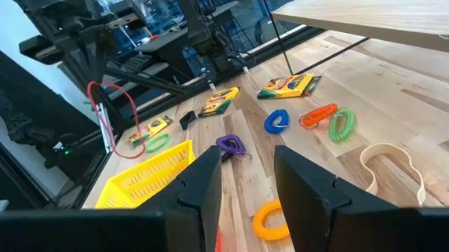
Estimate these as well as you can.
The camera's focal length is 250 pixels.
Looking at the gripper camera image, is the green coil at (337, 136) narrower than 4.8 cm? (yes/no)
Yes.
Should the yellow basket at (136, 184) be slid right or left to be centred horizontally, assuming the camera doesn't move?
right
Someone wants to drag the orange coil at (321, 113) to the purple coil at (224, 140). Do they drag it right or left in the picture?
left
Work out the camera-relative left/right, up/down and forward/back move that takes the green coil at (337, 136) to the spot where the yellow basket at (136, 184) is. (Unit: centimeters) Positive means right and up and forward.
-28.8, -8.4, 7.5
